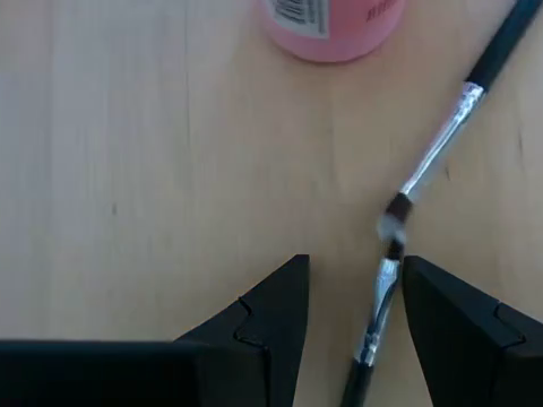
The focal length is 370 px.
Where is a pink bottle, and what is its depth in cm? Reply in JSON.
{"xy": [329, 26], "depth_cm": 9.6}
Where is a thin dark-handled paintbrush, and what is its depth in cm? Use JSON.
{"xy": [377, 311], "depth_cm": 10.8}
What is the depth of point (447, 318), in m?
0.075
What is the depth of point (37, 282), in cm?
11.3
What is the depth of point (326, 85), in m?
0.118
